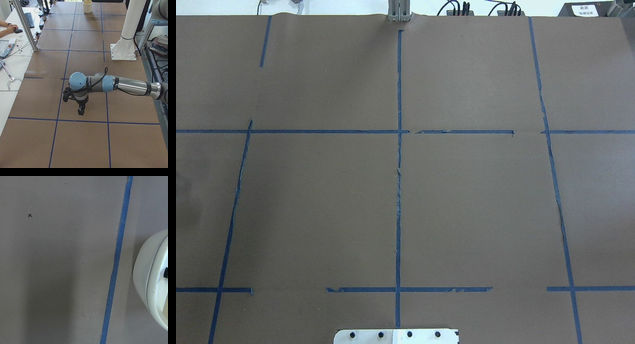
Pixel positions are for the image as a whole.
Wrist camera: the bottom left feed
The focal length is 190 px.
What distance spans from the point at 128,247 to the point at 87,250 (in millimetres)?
73

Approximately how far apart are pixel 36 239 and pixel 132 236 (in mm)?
171

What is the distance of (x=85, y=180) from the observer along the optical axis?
34.0 cm

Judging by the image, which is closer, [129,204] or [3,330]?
[129,204]

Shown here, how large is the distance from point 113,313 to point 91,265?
0.097 metres

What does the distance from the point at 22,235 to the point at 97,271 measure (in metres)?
0.153

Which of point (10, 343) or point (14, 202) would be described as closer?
point (14, 202)

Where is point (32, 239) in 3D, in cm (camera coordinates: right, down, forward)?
(-9.5, -3.8, 35.5)

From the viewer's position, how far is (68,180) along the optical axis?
34.2 centimetres

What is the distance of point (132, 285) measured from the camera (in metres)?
0.353

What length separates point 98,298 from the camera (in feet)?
1.170

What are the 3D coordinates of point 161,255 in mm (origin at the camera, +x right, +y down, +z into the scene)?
(84, -5, 212)

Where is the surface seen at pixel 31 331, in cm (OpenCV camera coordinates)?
(-10.0, 13.5, 37.0)

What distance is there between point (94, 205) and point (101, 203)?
0.48 inches

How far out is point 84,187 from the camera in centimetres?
34.1

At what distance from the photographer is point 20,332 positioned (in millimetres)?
371

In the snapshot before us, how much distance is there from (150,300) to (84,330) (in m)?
0.185

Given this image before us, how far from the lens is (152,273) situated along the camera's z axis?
21.7 cm

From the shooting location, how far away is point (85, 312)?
1.183ft

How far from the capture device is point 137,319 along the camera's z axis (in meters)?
0.356
